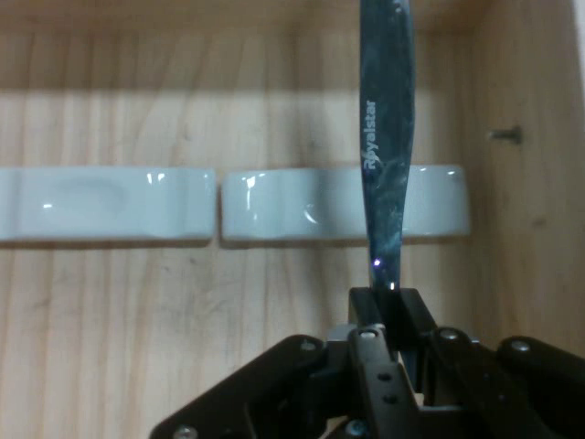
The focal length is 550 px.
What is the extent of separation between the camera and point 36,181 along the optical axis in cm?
24.3

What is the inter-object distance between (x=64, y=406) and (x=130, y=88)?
14.7 cm

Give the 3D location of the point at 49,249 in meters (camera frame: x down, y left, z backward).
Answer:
(0.014, 0.109, -0.249)

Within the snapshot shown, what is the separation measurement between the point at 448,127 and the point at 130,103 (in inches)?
5.95

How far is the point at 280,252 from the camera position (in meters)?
0.25

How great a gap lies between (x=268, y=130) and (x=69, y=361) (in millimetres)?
137

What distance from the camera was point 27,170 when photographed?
243mm

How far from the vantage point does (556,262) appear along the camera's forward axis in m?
0.20

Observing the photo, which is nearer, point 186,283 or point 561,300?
point 561,300

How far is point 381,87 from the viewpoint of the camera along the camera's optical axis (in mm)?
172

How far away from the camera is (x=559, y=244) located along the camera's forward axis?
0.649 ft

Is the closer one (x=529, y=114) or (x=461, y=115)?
(x=529, y=114)

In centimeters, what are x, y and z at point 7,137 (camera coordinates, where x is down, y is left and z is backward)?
(-3.7, 13.0, -25.5)

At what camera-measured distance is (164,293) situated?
0.25 m

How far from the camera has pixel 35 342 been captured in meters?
0.24

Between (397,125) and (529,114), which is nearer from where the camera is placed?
(397,125)

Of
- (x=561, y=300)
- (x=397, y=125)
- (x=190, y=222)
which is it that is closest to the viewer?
(x=397, y=125)

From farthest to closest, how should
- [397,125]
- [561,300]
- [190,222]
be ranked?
[190,222], [561,300], [397,125]

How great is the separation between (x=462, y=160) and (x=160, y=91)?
0.15 metres

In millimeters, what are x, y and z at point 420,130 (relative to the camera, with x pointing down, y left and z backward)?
(-42, -61, -265)

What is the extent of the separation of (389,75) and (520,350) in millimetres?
88

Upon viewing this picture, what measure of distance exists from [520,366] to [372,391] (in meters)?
0.04

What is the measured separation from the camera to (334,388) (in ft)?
0.44
